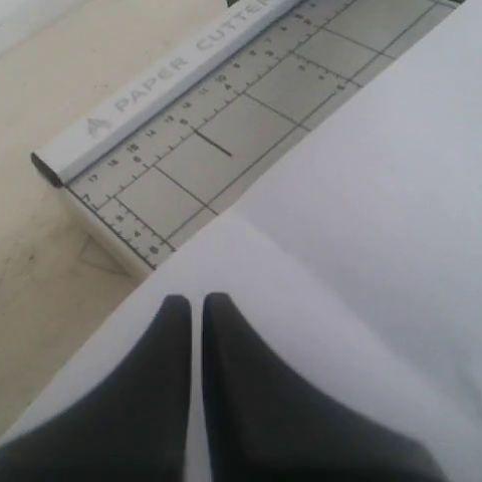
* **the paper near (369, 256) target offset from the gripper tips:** right 6 cm; up 0 cm; forward 3 cm
